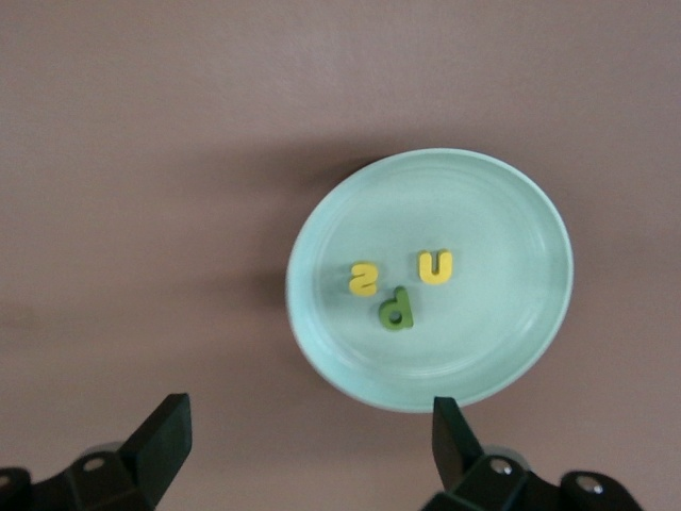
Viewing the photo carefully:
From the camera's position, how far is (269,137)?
10.88 inches

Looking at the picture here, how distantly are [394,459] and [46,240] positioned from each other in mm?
333

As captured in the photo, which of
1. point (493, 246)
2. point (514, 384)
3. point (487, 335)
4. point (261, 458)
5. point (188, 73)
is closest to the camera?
point (188, 73)

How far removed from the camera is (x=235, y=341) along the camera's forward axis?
0.327 metres

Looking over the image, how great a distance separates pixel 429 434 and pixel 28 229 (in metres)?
0.356

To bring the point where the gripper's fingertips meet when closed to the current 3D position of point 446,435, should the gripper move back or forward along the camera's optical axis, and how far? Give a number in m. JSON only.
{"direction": "back", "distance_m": 0.036}

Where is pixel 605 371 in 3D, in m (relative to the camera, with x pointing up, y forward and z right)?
(-0.094, 0.335, 0.216)

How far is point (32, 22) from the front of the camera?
254 millimetres

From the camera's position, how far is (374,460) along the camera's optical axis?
1.199ft

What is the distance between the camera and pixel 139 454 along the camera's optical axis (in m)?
0.113

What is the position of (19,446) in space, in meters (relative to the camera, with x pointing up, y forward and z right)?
(-0.167, 0.360, -0.285)

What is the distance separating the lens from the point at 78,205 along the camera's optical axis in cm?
29.1

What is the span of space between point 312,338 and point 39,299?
0.213 m

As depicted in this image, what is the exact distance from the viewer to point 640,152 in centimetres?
27.9

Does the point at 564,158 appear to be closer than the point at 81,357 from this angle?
Yes

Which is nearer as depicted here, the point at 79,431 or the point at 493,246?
the point at 493,246

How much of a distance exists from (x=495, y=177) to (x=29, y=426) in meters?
0.430

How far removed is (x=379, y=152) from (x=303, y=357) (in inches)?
6.68

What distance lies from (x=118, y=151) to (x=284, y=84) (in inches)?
4.84

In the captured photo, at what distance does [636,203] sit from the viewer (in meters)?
0.291

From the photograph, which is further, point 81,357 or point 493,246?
point 81,357

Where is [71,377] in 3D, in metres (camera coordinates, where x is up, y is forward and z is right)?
(-0.100, 0.338, -0.225)

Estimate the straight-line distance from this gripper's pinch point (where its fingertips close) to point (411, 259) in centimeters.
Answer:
15.8

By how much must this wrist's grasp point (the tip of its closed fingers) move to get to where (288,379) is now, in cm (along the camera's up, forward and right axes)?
(-4.1, 17.5, -3.4)

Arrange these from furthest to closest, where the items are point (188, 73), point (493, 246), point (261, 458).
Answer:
point (261, 458), point (493, 246), point (188, 73)

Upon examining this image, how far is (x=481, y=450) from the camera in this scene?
0.382 ft

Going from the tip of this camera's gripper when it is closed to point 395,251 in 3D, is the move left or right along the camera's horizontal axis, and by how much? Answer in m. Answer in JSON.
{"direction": "right", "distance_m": 0.048}
